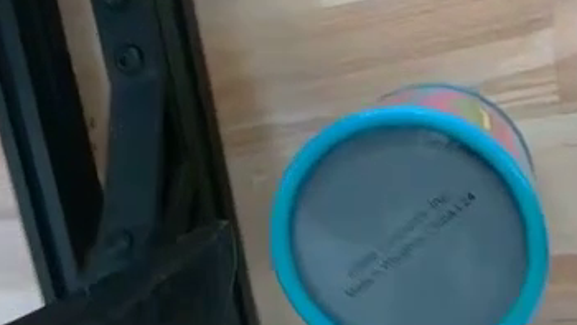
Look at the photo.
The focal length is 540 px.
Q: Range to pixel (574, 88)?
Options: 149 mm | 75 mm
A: 149 mm
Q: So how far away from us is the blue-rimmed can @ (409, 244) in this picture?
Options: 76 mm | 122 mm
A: 122 mm
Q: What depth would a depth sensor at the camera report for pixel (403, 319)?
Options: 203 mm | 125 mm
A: 125 mm
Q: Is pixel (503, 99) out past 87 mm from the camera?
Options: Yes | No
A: Yes
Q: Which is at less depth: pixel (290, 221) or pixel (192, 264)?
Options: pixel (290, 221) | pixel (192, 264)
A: pixel (192, 264)
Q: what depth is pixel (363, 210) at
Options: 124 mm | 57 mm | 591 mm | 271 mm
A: 124 mm
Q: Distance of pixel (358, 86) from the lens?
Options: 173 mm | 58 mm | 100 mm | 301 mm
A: 173 mm
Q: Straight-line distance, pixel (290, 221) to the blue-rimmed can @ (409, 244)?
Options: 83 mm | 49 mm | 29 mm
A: 29 mm
